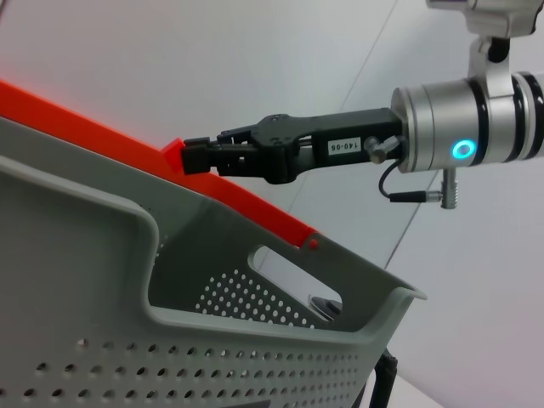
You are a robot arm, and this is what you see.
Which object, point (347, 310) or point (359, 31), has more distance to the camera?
I'd go with point (359, 31).
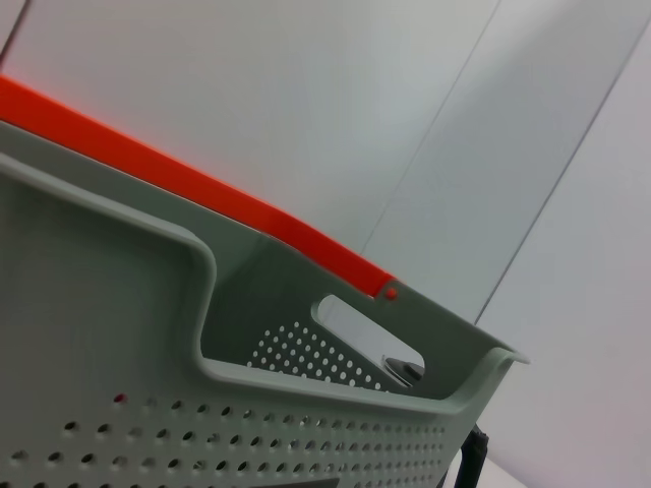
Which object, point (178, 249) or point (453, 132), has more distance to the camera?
I'd go with point (453, 132).
